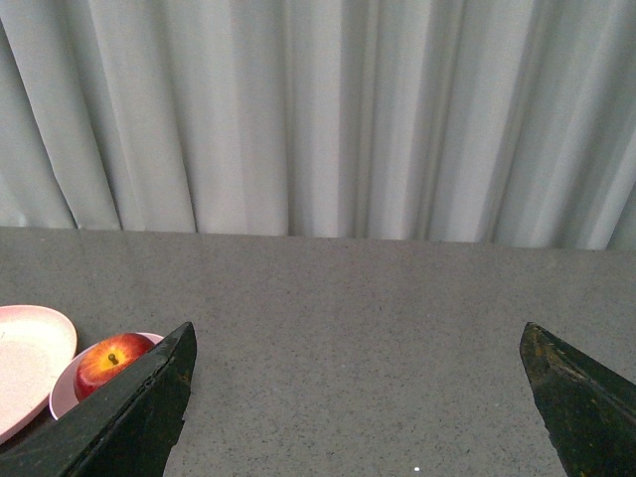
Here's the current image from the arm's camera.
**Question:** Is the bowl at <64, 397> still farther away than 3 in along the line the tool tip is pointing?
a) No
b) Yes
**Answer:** b

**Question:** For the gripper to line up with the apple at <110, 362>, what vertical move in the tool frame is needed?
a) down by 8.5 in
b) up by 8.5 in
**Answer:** a

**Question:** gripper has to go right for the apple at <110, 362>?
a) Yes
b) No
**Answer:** b

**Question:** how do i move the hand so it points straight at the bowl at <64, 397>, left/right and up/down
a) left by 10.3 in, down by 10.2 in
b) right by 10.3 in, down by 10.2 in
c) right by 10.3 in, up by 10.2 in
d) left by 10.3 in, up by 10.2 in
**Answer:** a

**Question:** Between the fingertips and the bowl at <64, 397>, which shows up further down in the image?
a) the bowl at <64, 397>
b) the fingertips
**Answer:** a

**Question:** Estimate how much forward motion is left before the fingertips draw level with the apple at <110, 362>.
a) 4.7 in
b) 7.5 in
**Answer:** b

